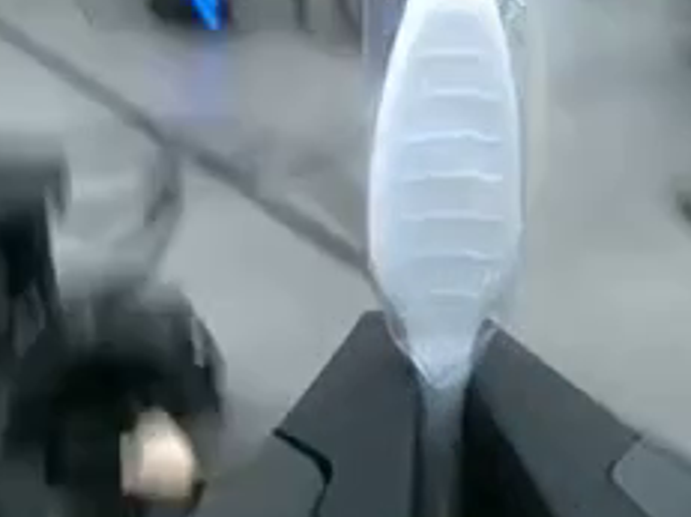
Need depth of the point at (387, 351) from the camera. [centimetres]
9.4
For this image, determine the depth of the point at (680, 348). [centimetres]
279.5
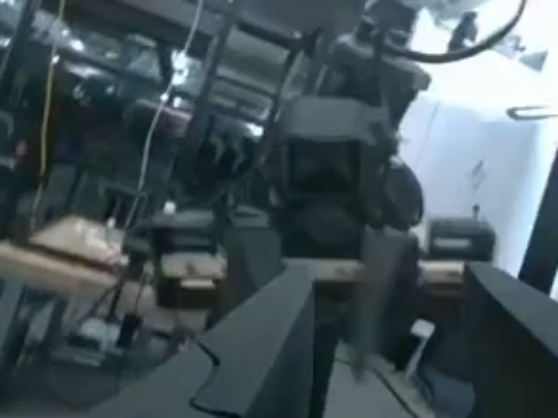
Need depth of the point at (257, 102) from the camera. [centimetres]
474.2
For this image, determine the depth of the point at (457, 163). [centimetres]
453.3
